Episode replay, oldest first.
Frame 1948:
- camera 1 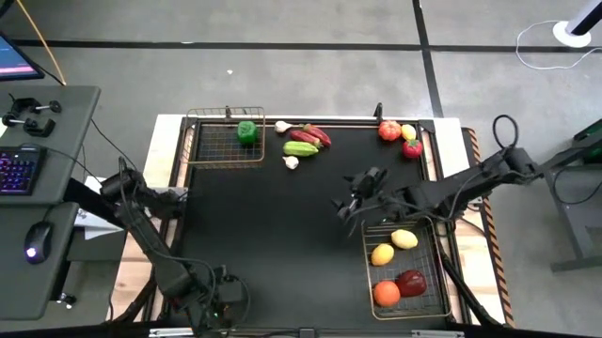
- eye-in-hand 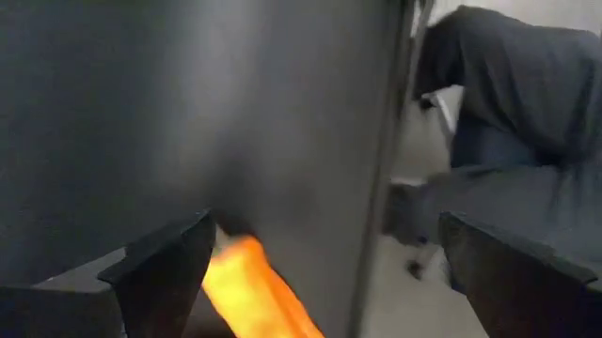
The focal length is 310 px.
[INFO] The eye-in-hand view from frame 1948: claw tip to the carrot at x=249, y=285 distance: 77 mm
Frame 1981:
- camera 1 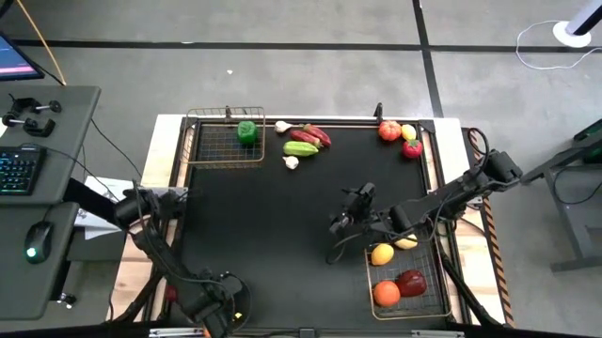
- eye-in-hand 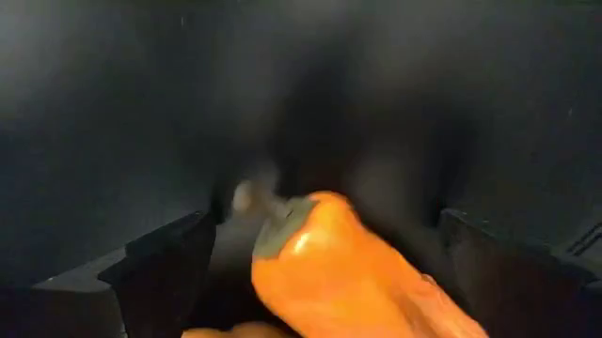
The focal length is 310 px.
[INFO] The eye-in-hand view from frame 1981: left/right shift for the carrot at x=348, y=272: 3 mm right
